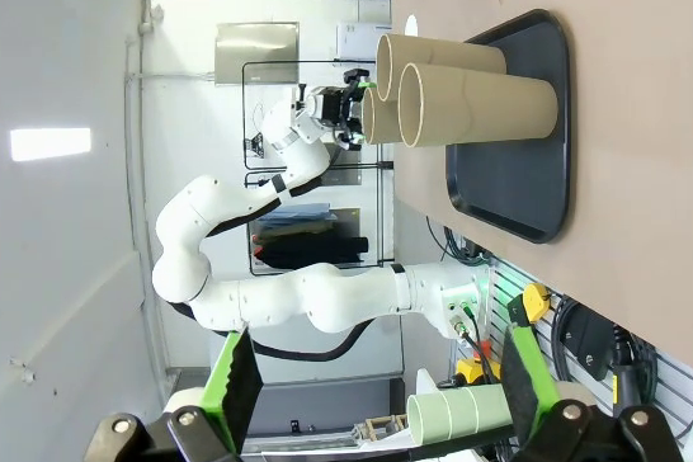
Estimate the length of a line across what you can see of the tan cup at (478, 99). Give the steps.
Physical span ≈ 7.1 cm
Opposite edges: (478, 71), (478, 141)
Apparent span = 141 - 71 = 70 px
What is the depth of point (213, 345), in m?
4.36
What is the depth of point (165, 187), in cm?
403.6
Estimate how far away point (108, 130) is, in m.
3.27
